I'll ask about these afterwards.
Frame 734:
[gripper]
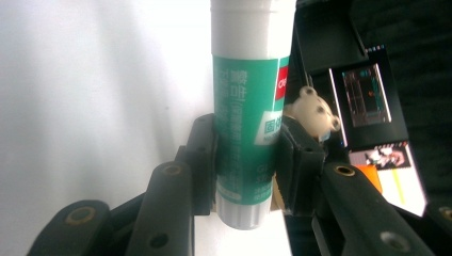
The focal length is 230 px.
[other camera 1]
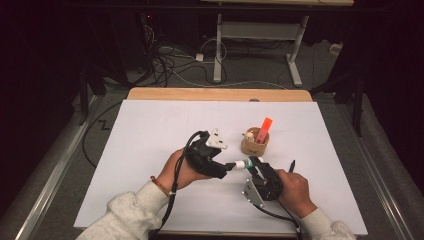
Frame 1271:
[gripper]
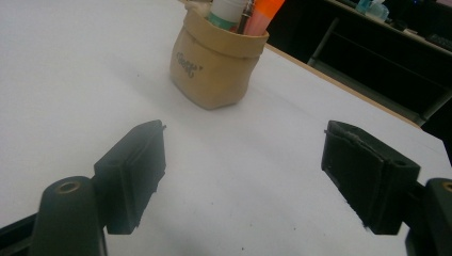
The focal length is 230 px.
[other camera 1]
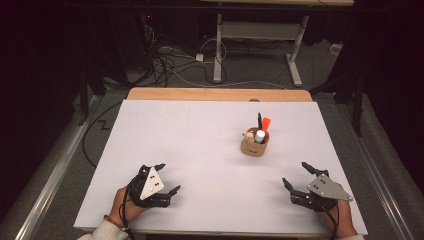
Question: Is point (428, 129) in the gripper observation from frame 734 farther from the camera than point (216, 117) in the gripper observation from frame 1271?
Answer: Yes.

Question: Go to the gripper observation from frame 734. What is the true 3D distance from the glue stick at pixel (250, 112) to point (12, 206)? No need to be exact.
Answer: Approx. 8 cm.

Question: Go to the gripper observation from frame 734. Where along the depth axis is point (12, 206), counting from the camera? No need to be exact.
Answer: Approx. 7 cm.

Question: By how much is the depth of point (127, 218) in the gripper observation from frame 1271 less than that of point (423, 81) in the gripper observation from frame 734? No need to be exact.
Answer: 144 cm.

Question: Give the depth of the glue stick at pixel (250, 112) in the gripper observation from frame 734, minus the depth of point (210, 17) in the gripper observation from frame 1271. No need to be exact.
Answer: -11 cm.

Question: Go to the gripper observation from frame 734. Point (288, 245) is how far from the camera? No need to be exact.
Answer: Approx. 41 cm.

